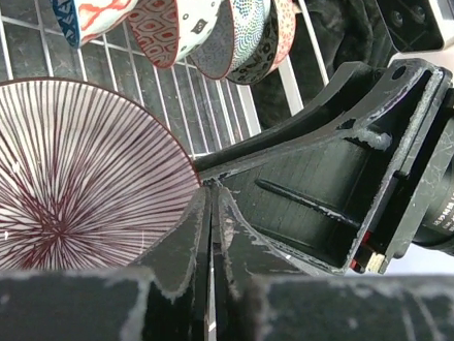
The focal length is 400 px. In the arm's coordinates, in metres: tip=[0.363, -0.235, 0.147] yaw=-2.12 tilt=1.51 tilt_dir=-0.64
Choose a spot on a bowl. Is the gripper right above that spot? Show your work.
Bowl: at (47, 174)
Spot straight below the gripper: (89, 230)
Gap right in the image ~ -0.024 m
Gap up in the image ~ 0.018 m
Image right, in the arm's axes = (cos(yaw), sin(yaw)) = (cos(-2.12), sin(-2.12)) = (-0.522, -0.853)
Image up, in the arm's axes = (-sin(yaw), cos(yaw)) = (0.853, -0.522)
Move = gap right * image right + gap up * image up = -0.024 * (-0.522, -0.853) + 0.018 * (0.853, -0.522) = (0.028, 0.011) m
Target = tip + move = (0.363, -0.235) + (0.028, 0.011) = (0.391, -0.224) m
Length of the move = sqrt(0.028**2 + 0.011**2) = 0.030 m
Lined up (within 0.02 m)? 0.030 >= 0.02, so no
